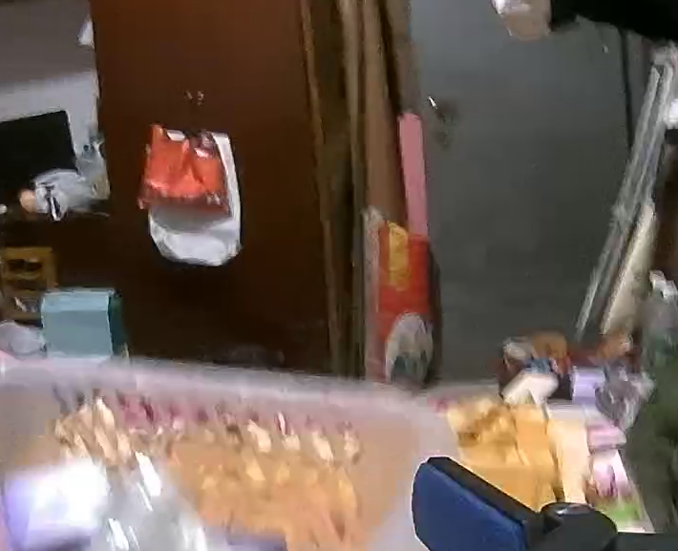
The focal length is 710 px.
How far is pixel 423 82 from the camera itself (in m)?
2.464

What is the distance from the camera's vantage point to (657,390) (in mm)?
694

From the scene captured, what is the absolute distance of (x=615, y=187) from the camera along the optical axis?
2420 mm

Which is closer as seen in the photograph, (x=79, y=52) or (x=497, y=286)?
(x=497, y=286)

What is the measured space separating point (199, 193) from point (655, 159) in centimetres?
142.3

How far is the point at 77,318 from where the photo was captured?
2.408 meters

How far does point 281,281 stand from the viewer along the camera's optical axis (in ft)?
7.799

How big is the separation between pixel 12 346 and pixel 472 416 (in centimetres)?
180.2

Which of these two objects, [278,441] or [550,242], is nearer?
[278,441]

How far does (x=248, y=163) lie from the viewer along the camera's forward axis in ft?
7.634

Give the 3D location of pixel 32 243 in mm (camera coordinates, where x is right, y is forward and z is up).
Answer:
(-1178, 2581, 132)

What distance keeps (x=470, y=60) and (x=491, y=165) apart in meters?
0.374

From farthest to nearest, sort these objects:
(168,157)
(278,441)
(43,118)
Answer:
(43,118) > (168,157) > (278,441)

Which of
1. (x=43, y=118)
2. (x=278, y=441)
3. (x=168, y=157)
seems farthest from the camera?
(x=43, y=118)

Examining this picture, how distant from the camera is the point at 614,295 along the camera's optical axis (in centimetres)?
163.9

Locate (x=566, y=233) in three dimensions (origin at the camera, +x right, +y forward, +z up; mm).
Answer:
(824, 2469, 151)

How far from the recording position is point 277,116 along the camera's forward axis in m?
2.274

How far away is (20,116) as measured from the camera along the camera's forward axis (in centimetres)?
298.1

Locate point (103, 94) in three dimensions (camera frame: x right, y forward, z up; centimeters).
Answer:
(-82.2, 239.1, 65.7)

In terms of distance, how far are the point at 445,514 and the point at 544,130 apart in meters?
2.471

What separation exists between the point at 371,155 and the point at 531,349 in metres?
1.163

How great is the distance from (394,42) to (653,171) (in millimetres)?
1257

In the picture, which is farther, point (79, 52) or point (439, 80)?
point (79, 52)
